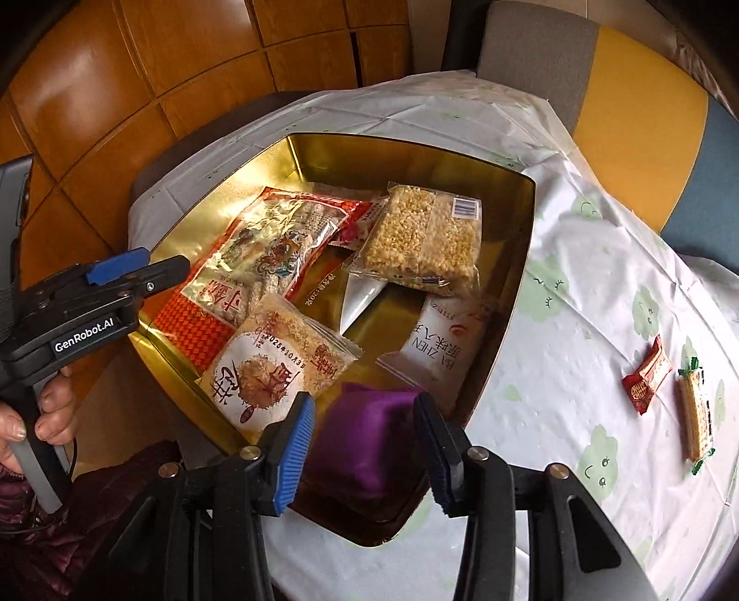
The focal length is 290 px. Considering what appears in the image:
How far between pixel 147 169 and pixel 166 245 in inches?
25.83

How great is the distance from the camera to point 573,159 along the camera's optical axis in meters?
0.463

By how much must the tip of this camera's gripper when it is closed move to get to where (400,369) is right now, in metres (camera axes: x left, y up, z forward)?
(-0.019, 0.012, 0.023)

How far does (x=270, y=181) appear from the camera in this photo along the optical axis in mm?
292

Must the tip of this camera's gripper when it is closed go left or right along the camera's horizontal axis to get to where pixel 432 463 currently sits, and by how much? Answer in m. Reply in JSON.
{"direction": "right", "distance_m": 0.021}

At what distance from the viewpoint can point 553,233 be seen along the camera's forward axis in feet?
0.707

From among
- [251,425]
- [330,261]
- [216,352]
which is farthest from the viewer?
[330,261]

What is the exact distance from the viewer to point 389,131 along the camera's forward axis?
1.124 feet

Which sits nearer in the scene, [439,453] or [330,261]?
[439,453]

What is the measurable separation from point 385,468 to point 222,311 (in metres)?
0.171

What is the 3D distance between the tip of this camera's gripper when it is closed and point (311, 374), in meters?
0.040

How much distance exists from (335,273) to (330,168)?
6.89 inches

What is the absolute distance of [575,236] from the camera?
0.213 meters

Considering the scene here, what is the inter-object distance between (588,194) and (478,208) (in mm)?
208

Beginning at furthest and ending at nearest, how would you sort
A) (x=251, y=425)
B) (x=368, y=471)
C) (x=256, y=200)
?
(x=256, y=200) → (x=251, y=425) → (x=368, y=471)

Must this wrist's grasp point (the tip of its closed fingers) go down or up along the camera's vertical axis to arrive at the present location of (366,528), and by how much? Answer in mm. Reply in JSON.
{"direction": "down", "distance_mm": 61}

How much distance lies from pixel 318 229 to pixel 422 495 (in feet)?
0.662

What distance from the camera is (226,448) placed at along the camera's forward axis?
0.120m

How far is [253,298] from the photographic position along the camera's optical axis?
0.655ft

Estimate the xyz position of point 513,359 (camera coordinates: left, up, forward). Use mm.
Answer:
(-100, -24, 169)

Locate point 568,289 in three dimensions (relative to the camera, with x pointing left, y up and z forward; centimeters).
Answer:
(-16.9, 2.8, 18.8)

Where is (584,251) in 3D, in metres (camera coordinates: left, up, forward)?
(-0.213, 0.069, 0.205)

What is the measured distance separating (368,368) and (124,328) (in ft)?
0.445

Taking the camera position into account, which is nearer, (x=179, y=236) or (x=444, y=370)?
(x=444, y=370)

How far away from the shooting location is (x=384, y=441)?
10.3 centimetres

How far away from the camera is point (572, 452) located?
13.4 centimetres

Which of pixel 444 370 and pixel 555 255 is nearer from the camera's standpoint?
pixel 444 370
